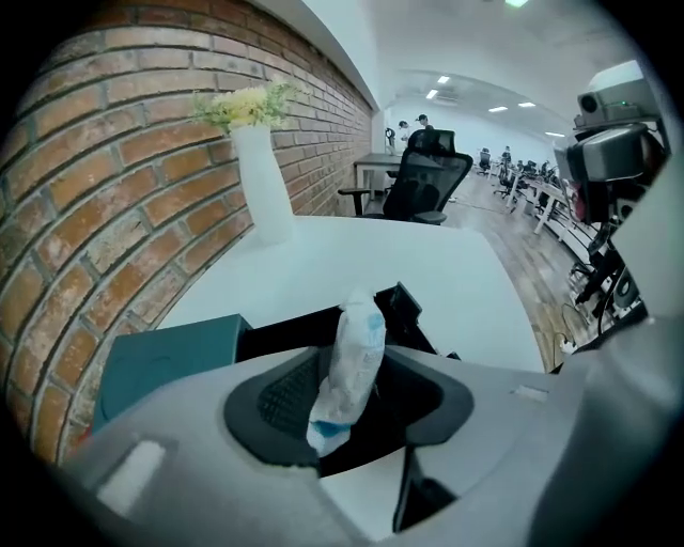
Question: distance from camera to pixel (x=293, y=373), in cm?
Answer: 6.5

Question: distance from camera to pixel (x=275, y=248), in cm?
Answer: 33.2

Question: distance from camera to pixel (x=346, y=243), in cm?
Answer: 32.9

